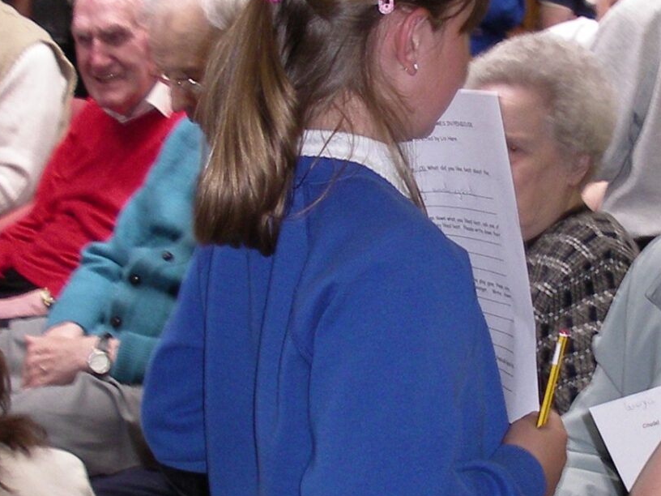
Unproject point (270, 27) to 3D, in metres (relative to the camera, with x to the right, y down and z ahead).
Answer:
(-0.05, -0.19, 1.17)

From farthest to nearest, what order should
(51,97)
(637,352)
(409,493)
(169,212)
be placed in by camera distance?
(51,97), (169,212), (637,352), (409,493)

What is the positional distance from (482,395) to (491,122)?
350 millimetres

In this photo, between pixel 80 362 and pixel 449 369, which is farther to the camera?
pixel 80 362

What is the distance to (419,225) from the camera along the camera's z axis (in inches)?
44.6

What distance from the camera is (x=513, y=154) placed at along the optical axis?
2.22 m

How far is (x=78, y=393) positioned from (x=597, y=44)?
4.41 ft

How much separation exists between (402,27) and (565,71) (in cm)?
115

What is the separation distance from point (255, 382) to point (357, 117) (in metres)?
0.25

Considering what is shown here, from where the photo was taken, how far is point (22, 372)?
271 centimetres

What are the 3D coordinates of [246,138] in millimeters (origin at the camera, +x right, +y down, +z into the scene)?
(-68, -89, 1142)

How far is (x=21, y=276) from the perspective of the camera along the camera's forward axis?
2.99m

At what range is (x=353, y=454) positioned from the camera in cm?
107

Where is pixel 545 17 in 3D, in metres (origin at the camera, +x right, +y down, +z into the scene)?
(0.73, -0.79, 4.65)

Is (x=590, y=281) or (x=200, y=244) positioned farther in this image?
(x=590, y=281)

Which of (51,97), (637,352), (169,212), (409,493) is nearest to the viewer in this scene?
(409,493)

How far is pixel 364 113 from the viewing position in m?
1.19

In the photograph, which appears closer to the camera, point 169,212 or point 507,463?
point 507,463

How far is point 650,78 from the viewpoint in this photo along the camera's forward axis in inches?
116

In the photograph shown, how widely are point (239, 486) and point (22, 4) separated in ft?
9.12

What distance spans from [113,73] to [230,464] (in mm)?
1635

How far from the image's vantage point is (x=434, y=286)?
110 centimetres

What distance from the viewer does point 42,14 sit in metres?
4.03
